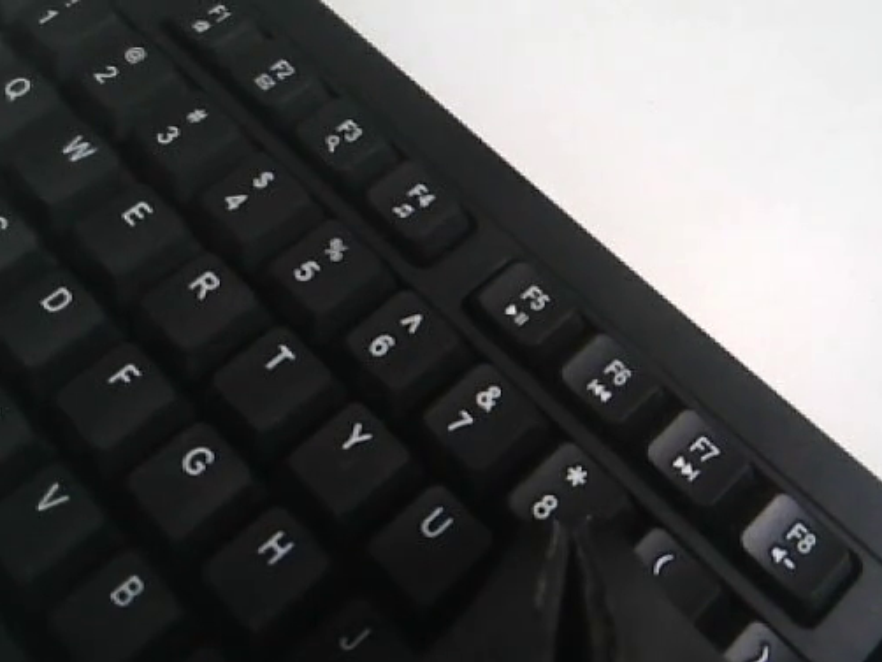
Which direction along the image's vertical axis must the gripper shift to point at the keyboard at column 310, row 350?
up
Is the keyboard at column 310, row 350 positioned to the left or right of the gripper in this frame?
left
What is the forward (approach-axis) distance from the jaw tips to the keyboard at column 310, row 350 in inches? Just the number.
1.3
